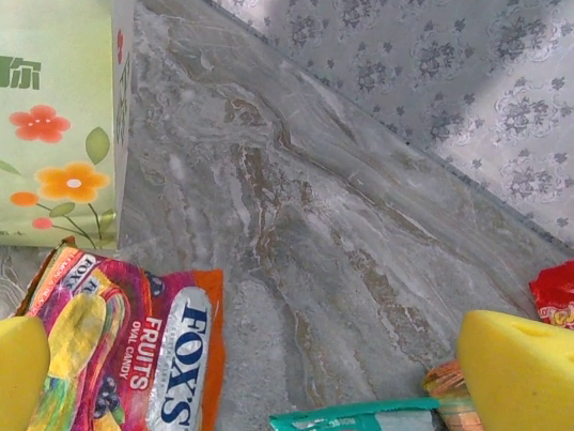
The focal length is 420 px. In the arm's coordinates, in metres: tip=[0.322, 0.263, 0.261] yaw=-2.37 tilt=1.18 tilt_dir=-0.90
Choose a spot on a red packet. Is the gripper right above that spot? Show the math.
Red packet: pixel (560, 288)
Where the gripper would land: below the image
Gap right in the image ~ 0.349 m
Gap up in the image ~ 0.143 m
Image right, in the arm's axes = (cos(yaw), sin(yaw)) = (cos(-2.37), sin(-2.37)) = (-0.717, -0.697)
Image up, in the arm's axes = (-sin(yaw), cos(yaw)) = (0.697, -0.717)
Move = gap right * image right + gap up * image up = 0.349 * (-0.717, -0.697) + 0.143 * (0.697, -0.717) = (-0.151, -0.346) m
New position = tip + move = (0.322, 0.263) + (-0.151, -0.346) = (0.171, -0.083) m
Length of the move = sqrt((-0.151)**2 + (-0.346)**2) = 0.378 m
Lined up (within 0.02 m)? 0.378 >= 0.02, so no
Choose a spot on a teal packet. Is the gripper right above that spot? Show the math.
Teal packet: pixel (393, 415)
Where the gripper would land: below the image
Gap right in the image ~ 0.152 m
Gap up in the image ~ 0.032 m
Image right, in the arm's axes = (cos(yaw), sin(yaw)) = (cos(-2.37), sin(-2.37)) = (-0.717, -0.697)
Image up, in the arm's axes = (-sin(yaw), cos(yaw)) = (0.697, -0.717)
Move = gap right * image right + gap up * image up = 0.152 * (-0.717, -0.697) + 0.032 * (0.697, -0.717) = (-0.087, -0.129) m
New position = tip + move = (0.322, 0.263) + (-0.087, -0.129) = (0.235, 0.134) m
Length of the move = sqrt((-0.087)**2 + (-0.129)**2) = 0.156 m
Lined up (within 0.02 m)? 0.156 >= 0.02, so no
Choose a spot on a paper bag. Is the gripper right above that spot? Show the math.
Paper bag: pixel (20, 3)
Where the gripper would land: below the image
Gap right in the image ~ -0.094 m
Gap up in the image ~ 0.134 m
Image right, in the arm's axes = (cos(yaw), sin(yaw)) = (cos(-2.37), sin(-2.37)) = (-0.717, -0.697)
Image up, in the arm's axes = (-sin(yaw), cos(yaw)) = (0.697, -0.717)
Move = gap right * image right + gap up * image up = -0.094 * (-0.717, -0.697) + 0.134 * (0.697, -0.717) = (0.161, -0.031) m
New position = tip + move = (0.322, 0.263) + (0.161, -0.031) = (0.483, 0.232) m
Length of the move = sqrt(0.161**2 + (-0.031)**2) = 0.164 m
Lined up (within 0.02 m)? 0.164 >= 0.02, so no
